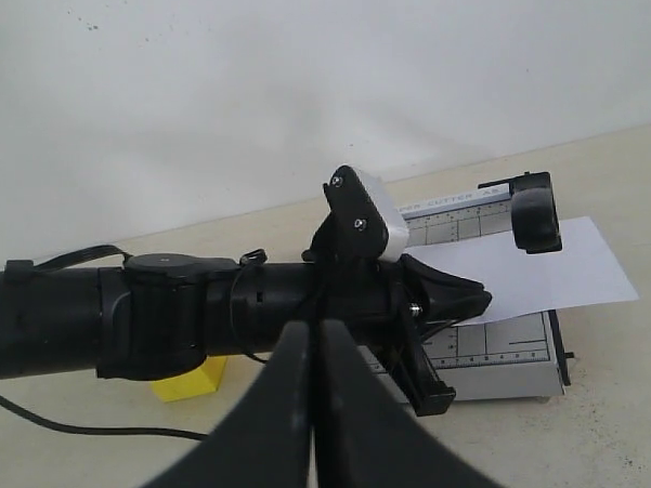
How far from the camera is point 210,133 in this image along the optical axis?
0.740m

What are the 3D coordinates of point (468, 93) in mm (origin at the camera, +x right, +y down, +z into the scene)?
(167, -176, 622)

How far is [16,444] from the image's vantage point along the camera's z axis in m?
0.568

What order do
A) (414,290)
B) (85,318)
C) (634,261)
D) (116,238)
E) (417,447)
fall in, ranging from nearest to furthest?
1. (417,447)
2. (85,318)
3. (414,290)
4. (634,261)
5. (116,238)

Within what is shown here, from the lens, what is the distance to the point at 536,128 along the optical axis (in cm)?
63.0

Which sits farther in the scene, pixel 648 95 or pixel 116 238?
pixel 116 238

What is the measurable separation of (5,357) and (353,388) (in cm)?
23.3

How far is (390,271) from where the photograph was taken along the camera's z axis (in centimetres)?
32.0

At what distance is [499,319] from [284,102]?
1.384 feet

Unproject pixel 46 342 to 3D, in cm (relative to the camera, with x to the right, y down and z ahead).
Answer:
(-13.7, 4.8, 26.4)

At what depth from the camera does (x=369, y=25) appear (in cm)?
59.7

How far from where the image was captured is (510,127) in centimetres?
63.6

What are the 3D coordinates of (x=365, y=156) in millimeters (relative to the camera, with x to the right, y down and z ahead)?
(53, -117, 707)

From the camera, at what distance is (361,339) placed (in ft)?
1.028

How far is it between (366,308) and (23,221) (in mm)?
857

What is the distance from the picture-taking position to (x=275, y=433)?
0.246 feet

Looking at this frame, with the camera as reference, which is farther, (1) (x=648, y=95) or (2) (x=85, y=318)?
(1) (x=648, y=95)

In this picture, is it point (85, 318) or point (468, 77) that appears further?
point (468, 77)

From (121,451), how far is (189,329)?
0.276 m

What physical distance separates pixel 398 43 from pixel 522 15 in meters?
0.133

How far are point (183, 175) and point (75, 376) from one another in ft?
1.037

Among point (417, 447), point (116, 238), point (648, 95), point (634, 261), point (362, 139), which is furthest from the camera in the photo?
point (116, 238)

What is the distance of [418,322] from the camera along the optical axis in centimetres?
32.2
